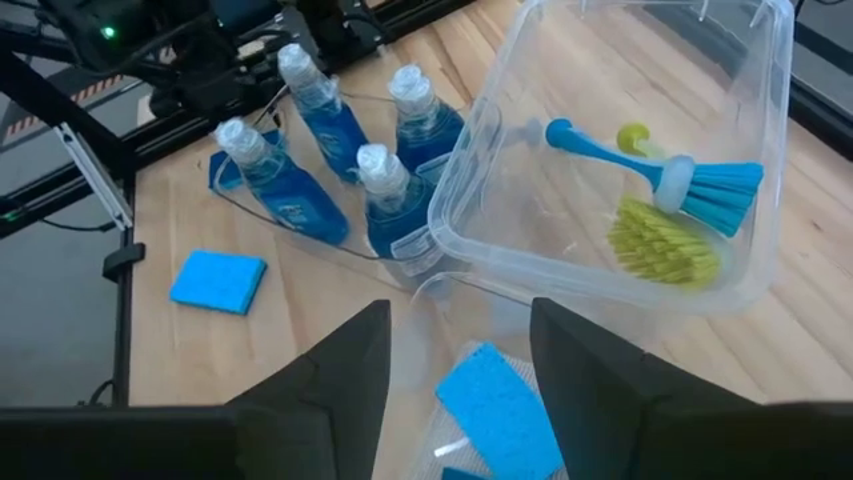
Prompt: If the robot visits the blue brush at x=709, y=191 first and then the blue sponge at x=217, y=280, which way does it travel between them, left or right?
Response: left

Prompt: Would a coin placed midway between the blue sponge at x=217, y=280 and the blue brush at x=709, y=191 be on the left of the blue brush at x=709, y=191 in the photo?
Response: yes

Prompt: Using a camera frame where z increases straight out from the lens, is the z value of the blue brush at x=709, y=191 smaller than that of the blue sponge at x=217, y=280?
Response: yes

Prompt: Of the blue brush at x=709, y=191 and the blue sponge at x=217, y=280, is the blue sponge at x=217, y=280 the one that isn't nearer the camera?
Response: yes

